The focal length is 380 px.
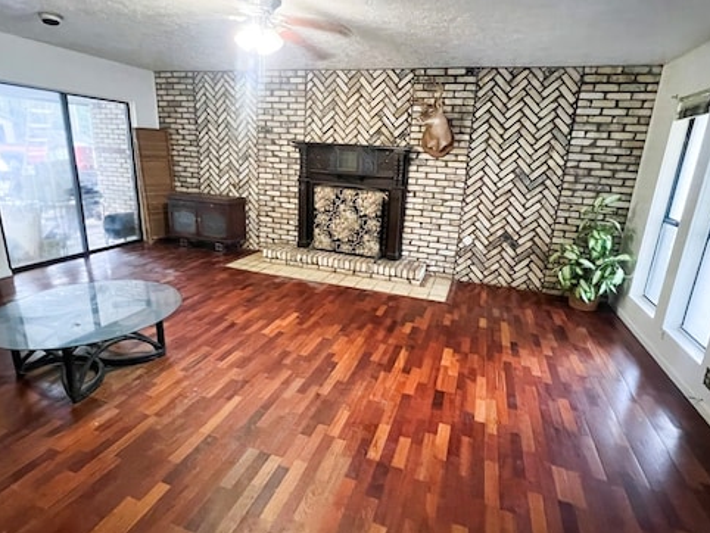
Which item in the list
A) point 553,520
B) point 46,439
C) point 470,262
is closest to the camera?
point 553,520

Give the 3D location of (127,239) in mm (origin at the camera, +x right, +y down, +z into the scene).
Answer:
(-3214, -394, 5452)

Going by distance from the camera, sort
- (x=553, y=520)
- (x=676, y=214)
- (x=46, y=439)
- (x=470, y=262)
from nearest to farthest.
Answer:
(x=553, y=520)
(x=46, y=439)
(x=676, y=214)
(x=470, y=262)

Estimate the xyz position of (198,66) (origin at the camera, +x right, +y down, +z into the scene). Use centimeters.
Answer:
(-197, -252, 479)

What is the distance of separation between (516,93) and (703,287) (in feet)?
8.14

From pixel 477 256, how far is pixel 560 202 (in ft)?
3.44

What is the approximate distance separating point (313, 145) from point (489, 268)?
262 centimetres

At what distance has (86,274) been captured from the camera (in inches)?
165

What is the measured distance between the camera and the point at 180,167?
565 centimetres

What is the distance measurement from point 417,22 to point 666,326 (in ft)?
9.65

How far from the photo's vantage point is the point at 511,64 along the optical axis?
374 cm

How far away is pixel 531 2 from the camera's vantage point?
2.21 m

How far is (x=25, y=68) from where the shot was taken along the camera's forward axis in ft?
12.7

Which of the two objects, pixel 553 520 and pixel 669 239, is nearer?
pixel 553 520

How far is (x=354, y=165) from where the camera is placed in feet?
15.0

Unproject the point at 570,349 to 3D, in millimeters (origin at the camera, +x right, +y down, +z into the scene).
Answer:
(1737, 665, 3028)

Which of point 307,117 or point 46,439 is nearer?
point 46,439

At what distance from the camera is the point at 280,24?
2.67 meters

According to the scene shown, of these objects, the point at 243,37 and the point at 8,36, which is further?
the point at 8,36

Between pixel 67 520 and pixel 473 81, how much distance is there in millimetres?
4573

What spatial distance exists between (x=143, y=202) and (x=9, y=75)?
6.41ft

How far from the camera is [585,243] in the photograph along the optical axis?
3.92m

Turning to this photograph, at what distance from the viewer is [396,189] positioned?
14.7ft
